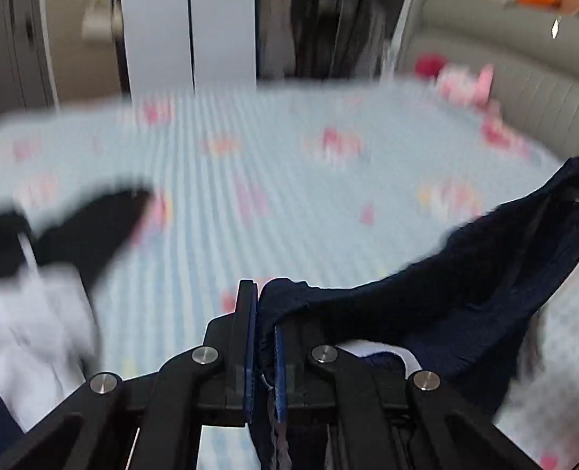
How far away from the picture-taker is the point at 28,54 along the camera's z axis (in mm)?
1603

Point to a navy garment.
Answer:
[455, 305]

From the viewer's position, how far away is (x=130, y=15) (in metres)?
1.443

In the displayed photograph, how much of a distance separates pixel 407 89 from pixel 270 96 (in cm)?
51.7

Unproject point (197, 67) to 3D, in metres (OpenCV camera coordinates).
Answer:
(-0.549, -1.019, 1.758)

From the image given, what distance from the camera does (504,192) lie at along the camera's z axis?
669 millimetres

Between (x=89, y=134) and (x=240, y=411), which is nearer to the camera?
(x=240, y=411)

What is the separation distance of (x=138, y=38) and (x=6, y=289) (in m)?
1.824

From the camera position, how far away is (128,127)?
0.942 metres

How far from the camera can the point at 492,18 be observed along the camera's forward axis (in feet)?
2.873

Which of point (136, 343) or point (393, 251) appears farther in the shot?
point (393, 251)

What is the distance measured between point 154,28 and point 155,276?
174.0 centimetres

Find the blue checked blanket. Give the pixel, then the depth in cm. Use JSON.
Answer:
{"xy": [268, 192], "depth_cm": 70.7}

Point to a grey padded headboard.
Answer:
[535, 85]

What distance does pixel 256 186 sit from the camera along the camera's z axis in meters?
0.728

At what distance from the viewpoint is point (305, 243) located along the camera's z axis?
58.2cm

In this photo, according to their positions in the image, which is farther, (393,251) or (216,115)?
(216,115)

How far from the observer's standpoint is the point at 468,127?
2.798ft

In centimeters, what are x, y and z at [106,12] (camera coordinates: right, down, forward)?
(-108.3, -132.7, 140.8)

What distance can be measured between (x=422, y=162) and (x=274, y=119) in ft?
1.596
